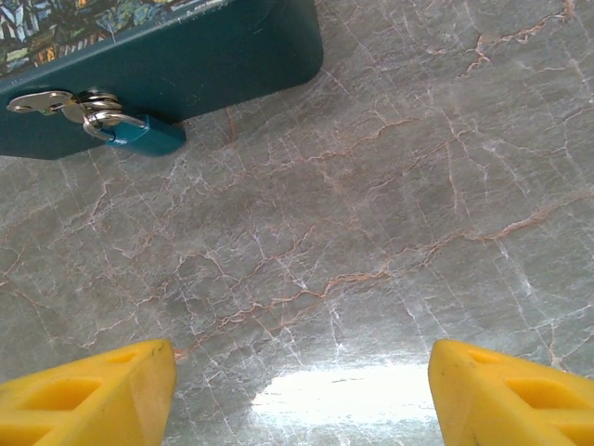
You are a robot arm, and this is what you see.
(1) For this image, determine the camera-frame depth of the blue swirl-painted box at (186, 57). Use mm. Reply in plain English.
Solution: The blue swirl-painted box at (186, 57) is at a depth of 111 millimeters.
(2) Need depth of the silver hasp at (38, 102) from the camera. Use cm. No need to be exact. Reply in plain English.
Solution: Relative to the camera, the silver hasp at (38, 102) sits at a depth of 12 centimeters.
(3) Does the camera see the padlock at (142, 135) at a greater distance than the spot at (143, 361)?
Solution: yes
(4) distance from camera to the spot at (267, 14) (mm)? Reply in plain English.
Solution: The spot at (267, 14) appears at a camera distance of 101 millimeters.
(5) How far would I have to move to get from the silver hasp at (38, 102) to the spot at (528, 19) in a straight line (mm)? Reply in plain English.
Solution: Straight-line distance, the silver hasp at (38, 102) to the spot at (528, 19): 174 millimeters.
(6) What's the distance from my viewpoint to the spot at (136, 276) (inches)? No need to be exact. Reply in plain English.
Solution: Along the camera's viewing axis, the spot at (136, 276) is 7 inches out.
